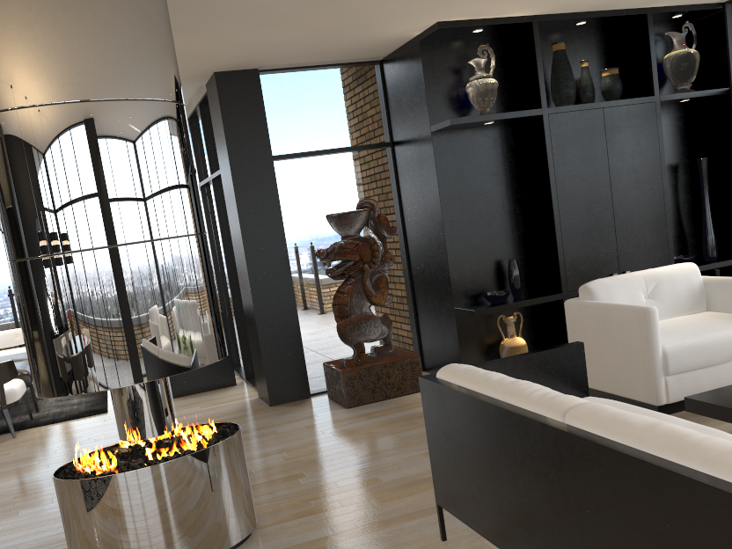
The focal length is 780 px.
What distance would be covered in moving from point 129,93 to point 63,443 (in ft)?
12.7

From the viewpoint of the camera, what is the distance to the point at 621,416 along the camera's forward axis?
7.13 ft

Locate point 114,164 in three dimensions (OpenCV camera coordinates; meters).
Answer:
(-1.04, -0.45, 3.26)

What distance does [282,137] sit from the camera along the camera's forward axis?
6.55 metres

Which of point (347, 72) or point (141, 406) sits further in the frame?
point (347, 72)

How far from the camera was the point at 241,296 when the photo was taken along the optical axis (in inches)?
293

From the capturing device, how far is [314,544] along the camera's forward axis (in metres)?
3.53

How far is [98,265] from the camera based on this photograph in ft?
10.6

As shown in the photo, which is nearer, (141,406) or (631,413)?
(631,413)

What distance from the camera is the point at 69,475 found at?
3382 mm

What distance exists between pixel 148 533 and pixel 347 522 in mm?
960

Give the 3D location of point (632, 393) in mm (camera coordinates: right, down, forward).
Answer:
(1528, 685, 4428)

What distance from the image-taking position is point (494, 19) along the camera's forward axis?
582cm

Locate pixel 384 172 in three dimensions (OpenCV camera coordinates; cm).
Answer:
(16, -89, 685)

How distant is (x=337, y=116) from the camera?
6700 millimetres

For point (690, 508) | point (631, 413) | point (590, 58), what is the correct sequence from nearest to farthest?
1. point (690, 508)
2. point (631, 413)
3. point (590, 58)

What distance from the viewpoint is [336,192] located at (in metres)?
6.71

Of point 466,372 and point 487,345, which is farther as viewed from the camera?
point 487,345

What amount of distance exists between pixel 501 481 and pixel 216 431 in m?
1.57

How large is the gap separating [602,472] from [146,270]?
2.07 m

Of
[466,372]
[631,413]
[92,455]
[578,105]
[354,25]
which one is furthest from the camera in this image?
[578,105]

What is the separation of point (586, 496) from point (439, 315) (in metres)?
4.24

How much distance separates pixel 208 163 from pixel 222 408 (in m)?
2.41
